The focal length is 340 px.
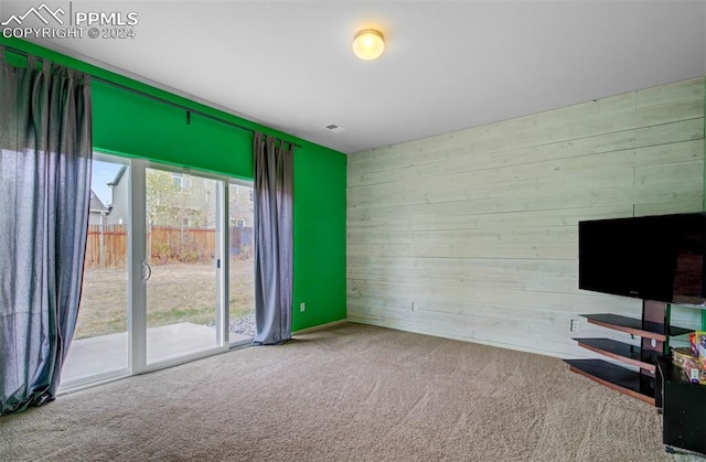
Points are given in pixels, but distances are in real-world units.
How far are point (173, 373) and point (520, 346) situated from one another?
3638 millimetres

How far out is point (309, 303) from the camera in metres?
4.82

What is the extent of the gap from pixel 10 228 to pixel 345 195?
3.93 meters

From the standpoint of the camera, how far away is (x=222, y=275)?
12.7 feet

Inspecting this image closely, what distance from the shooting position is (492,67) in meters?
2.81

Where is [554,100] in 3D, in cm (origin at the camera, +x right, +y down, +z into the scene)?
(206, -133, 348)

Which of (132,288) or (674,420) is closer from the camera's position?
(674,420)

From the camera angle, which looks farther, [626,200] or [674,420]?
[626,200]

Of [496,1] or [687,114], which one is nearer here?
[496,1]

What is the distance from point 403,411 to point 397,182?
3.19m

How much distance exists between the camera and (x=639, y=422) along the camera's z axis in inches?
91.6

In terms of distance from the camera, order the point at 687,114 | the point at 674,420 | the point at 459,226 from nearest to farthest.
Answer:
the point at 674,420 < the point at 687,114 < the point at 459,226

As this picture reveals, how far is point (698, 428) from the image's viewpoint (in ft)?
6.46

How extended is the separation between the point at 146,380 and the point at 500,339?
370 cm

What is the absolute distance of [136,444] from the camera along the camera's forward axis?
208 centimetres

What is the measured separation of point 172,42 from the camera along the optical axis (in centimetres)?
247

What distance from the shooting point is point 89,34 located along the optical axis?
2412 mm

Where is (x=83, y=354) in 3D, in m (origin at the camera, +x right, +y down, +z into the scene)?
(-2.33, 1.07, 2.94)

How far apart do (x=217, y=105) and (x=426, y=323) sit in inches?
146

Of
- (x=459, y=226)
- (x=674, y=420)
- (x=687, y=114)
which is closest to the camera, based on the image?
(x=674, y=420)

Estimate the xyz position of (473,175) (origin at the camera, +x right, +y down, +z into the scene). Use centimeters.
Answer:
(151, -69, 425)

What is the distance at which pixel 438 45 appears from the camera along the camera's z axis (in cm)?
250

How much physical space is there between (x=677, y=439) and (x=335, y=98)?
11.8 ft
